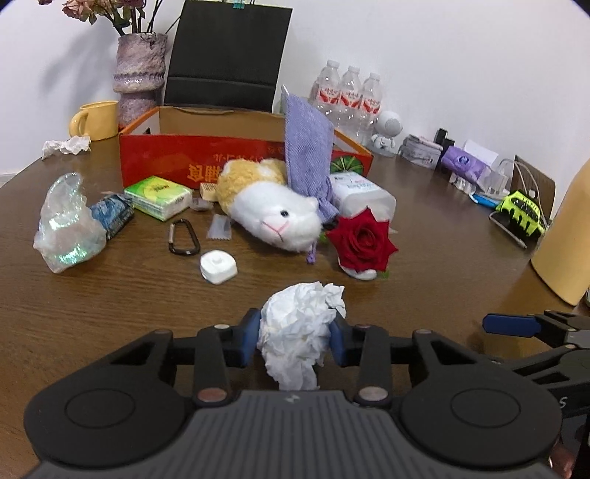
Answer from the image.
**Should a person facing the camera turn right to look at the green tissue pack? Answer in JSON.**
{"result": "yes"}

**To centre the red cardboard box @ column 166, row 155 in view, should the wrist camera pan left or right? Answer in JSON.**
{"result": "left"}

**When the green tissue pack is dragged toward the photo's centre, which side of it leads, right or left? Answer in JSON.**
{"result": "right"}

**From the camera's view, which side of the carabiner should I push, left or right, to slide it toward the purple pouch? Answer in JSON.**
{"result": "left"}

**To set a block down between the crumpled white tissue and the carabiner in the image, which side of the crumpled white tissue should it go on, right or left? Answer in JSON.**
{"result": "left"}

